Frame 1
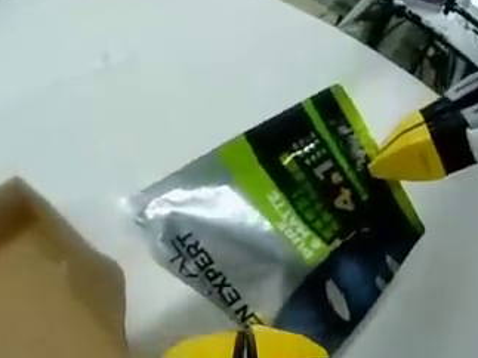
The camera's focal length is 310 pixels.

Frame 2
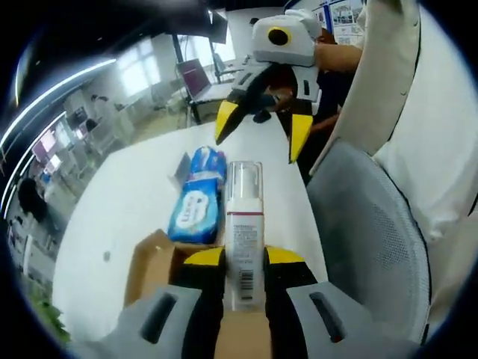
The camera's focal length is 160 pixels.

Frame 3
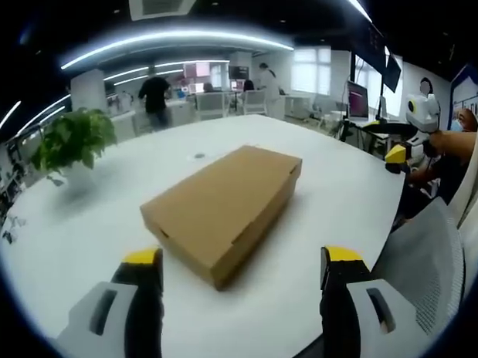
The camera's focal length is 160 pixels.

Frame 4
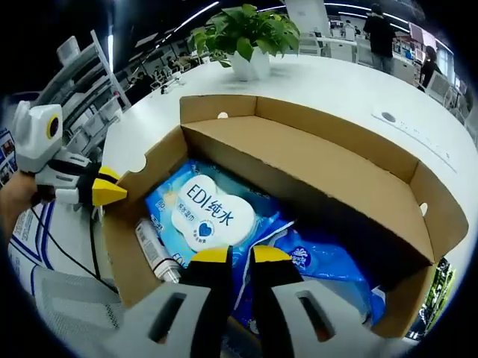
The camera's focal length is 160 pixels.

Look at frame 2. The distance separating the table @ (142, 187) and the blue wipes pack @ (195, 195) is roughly 285 mm.
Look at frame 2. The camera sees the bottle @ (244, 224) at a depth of 106 mm.
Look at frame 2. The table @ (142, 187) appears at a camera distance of 502 mm.
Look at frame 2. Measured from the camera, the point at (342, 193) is 283 mm away.
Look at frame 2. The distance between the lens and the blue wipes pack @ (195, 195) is 386 mm.
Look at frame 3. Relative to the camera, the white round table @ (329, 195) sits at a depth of 373 mm.
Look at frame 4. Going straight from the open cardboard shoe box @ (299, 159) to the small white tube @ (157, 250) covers 174 mm.
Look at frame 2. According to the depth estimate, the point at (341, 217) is 279 mm from the camera.
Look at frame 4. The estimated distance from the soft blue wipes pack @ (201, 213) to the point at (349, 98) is 413 mm.
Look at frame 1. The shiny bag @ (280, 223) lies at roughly 152 mm from the camera.
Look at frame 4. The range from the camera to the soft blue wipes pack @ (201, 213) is 159 mm.
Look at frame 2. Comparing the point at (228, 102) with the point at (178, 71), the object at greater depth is the point at (178, 71).
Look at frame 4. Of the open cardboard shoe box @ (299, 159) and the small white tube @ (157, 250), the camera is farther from the small white tube.
